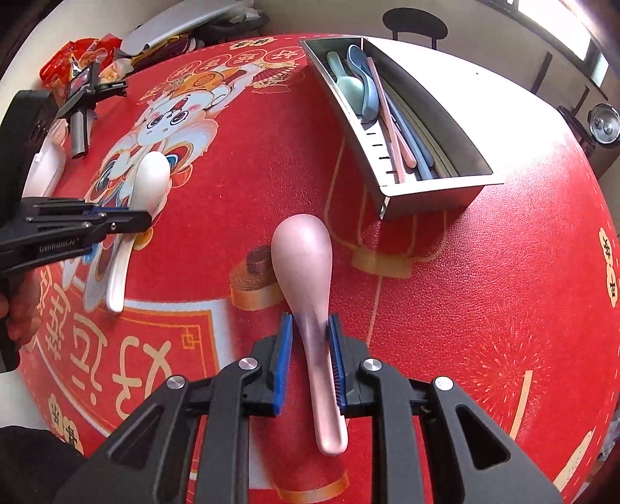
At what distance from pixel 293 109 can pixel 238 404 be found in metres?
0.251

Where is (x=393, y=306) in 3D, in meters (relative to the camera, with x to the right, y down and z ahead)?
(0.052, 0.030, 0.137)

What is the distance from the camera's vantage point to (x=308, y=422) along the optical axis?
116 millimetres

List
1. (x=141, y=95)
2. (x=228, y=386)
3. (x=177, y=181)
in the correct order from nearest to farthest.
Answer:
(x=228, y=386) < (x=177, y=181) < (x=141, y=95)

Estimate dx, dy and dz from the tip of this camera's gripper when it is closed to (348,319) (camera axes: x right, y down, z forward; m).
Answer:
(0.023, 0.000, 0.008)

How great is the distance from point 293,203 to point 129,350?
0.575 ft

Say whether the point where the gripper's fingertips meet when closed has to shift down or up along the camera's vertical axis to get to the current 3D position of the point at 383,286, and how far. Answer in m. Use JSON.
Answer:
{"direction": "up", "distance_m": 0.019}

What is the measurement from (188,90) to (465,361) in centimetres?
46.4

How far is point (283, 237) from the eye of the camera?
133 mm

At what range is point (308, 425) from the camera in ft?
0.379

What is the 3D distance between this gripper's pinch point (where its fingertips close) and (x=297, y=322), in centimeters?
0.7

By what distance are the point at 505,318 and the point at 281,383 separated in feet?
0.518

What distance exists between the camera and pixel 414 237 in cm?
15.2

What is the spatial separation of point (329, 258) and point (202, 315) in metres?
0.092

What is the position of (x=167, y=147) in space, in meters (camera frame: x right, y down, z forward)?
(-0.159, -0.125, 0.216)

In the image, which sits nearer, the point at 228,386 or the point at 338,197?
the point at 228,386

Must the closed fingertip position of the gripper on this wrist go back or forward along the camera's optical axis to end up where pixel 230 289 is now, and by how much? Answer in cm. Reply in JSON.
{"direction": "forward", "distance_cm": 2.1}

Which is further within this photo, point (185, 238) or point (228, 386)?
point (185, 238)

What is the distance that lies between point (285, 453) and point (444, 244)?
0.174m

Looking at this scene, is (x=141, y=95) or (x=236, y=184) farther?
(x=141, y=95)

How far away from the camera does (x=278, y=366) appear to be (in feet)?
0.258

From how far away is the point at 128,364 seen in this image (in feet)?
0.442

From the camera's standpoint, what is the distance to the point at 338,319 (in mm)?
111

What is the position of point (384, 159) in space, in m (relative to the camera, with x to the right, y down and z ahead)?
(0.062, -0.080, 0.177)

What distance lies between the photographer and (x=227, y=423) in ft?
0.162

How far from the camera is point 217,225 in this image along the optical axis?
169mm

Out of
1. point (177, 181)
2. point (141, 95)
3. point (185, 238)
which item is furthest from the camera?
point (141, 95)
